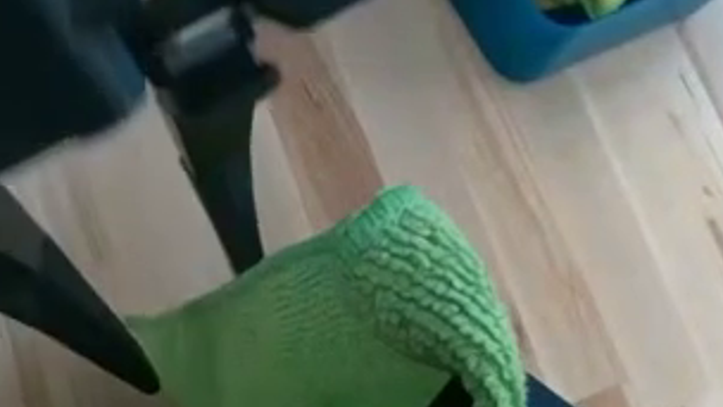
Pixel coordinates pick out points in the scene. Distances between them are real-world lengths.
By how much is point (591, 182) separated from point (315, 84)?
15.9 centimetres

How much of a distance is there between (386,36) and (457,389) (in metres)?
0.35

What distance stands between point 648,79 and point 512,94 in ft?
0.30

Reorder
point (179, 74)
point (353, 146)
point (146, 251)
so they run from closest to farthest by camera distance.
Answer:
1. point (179, 74)
2. point (146, 251)
3. point (353, 146)

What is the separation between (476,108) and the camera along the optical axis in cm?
42.5

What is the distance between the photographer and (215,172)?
0.717 ft

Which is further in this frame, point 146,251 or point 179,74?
point 146,251

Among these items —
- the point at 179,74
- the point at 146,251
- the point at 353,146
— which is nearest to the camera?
the point at 179,74

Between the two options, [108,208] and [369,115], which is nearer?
[108,208]

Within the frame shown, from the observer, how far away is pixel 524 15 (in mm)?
398

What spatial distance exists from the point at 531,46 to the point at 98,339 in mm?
277

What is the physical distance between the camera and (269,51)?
411mm

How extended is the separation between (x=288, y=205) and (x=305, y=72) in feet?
0.25

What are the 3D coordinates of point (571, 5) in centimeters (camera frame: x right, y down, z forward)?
(11.3, -10.5, 41.4)

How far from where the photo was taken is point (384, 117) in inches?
16.17

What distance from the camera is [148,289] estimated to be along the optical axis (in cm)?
35.1

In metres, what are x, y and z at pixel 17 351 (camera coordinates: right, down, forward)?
(-0.144, 0.062, 0.330)

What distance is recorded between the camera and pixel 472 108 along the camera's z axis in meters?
0.42

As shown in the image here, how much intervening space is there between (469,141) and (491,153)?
1.3 centimetres

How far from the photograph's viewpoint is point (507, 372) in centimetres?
9.1

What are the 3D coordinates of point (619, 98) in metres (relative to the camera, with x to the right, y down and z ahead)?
(0.152, -0.061, 0.449)

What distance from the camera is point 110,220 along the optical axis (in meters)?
0.36

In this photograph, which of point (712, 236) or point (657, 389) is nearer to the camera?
point (657, 389)
